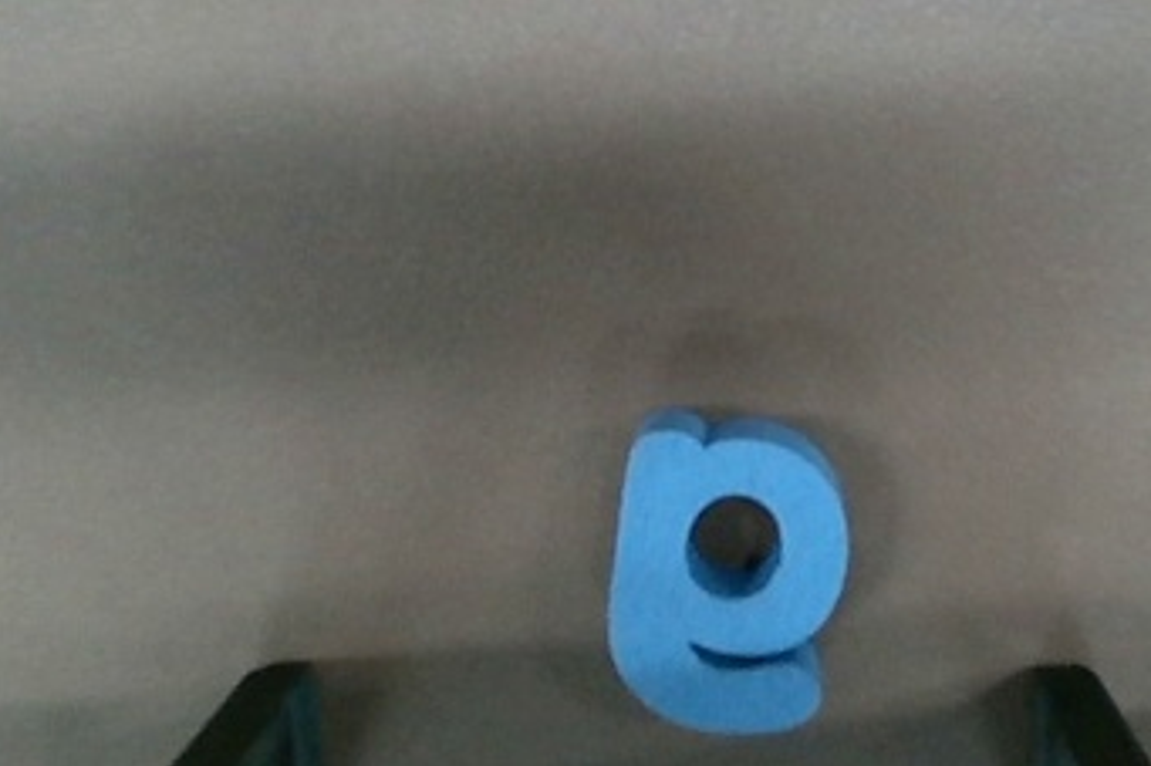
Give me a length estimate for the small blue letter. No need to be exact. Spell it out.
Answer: three centimetres
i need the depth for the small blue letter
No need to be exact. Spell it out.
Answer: thirteen centimetres
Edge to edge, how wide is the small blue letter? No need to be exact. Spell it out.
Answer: two centimetres
